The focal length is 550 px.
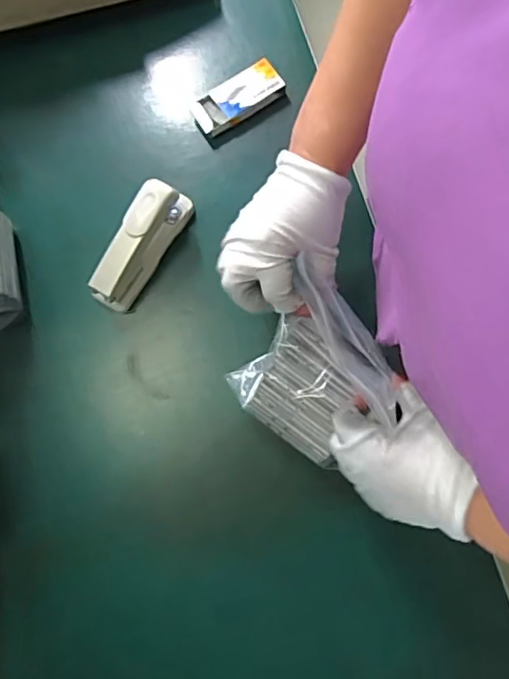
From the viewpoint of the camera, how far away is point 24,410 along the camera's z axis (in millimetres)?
515

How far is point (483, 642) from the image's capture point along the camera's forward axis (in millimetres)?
458

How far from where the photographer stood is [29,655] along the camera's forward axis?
48.8cm

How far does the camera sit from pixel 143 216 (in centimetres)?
48.3

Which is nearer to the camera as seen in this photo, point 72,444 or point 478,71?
point 478,71

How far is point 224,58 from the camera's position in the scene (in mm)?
558

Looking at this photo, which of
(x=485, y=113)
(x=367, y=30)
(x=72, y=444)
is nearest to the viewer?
(x=485, y=113)

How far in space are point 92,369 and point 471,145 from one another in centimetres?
40.1

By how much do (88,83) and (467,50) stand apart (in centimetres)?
48.4

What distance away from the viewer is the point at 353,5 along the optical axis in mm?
330

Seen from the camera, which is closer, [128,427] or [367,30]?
[367,30]

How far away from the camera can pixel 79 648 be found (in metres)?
0.49

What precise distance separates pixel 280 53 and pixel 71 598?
21.82 inches

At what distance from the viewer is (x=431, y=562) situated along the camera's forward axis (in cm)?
49.8

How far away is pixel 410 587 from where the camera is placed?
0.49m

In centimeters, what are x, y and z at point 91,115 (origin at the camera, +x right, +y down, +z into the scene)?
(-16.5, -23.4, 58.0)

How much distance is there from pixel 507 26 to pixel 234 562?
1.531 ft

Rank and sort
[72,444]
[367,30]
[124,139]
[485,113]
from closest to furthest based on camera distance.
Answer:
[485,113] < [367,30] < [72,444] < [124,139]

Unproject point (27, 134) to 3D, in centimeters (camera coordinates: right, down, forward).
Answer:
(-23.1, -21.5, 59.0)

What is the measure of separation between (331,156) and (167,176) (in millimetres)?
214

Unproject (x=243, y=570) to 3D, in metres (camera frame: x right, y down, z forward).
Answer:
(-0.007, 0.207, 0.510)

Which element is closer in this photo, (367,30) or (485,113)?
(485,113)

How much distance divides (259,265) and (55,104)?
13.35 inches
